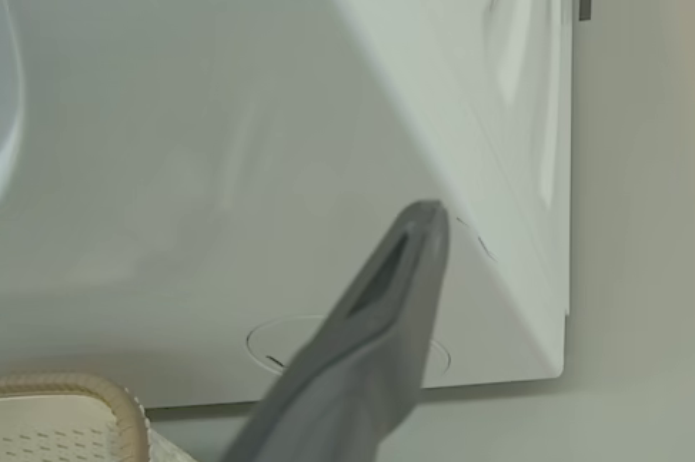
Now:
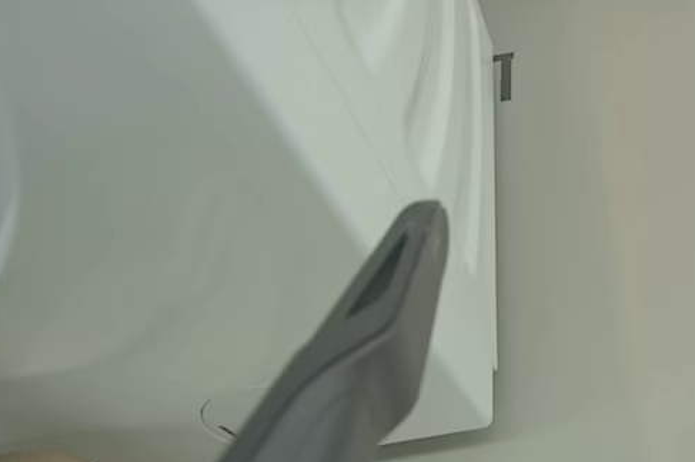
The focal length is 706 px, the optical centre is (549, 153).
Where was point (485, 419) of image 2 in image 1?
[555, 369]
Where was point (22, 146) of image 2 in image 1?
[18, 23]
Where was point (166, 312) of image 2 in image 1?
[201, 233]
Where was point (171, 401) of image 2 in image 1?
[212, 328]
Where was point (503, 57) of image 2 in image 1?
out of view
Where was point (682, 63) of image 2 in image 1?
out of view
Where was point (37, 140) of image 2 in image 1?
[36, 16]
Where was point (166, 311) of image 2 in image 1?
[201, 232]
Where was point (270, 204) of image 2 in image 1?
[318, 113]
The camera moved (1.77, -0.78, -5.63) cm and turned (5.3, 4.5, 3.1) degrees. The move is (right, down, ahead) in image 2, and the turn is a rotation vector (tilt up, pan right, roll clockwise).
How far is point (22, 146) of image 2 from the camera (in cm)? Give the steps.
Same point in image 1: (18, 23)
Lens distortion: too large to triangulate
Depth ≈ 23.8 cm
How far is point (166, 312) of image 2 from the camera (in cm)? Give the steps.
Same point in image 1: (201, 233)
Lens distortion: small
Corrected for the turn = (201, 233) rotated by (-5.3, -4.5, -3.1) degrees = (130, 327)
Parallax in x = 130 − 166 = -36 px
Pixels from centre = 130 − 549 = -419 px
Depth = (focal length × move right − pixels from centre × move ahead) / parallax = (706 × 1.77 − (-419) × (-5.63)) / (-36) = (1249.62 − 2358.97) / (-36) = -1109.35 / (-36) = 30.8 cm
